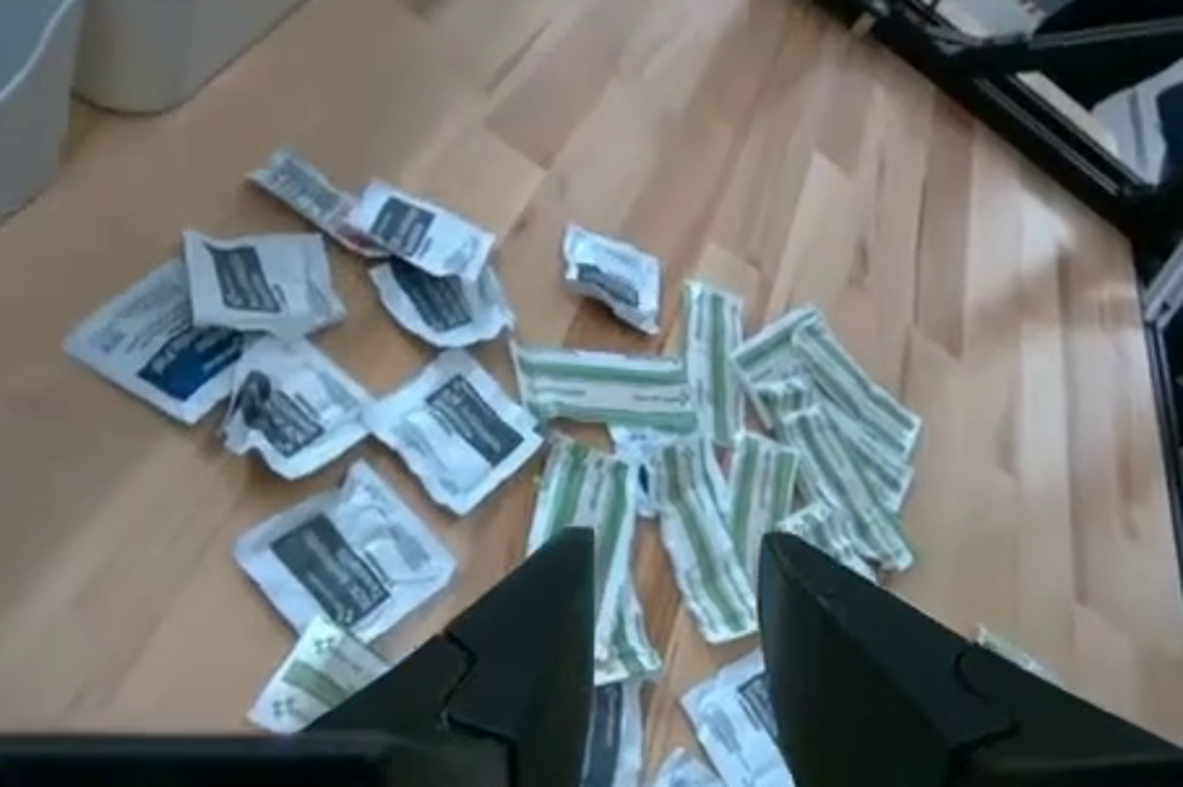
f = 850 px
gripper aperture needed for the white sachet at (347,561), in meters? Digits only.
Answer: 0.053
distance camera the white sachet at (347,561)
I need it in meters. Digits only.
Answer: 0.271
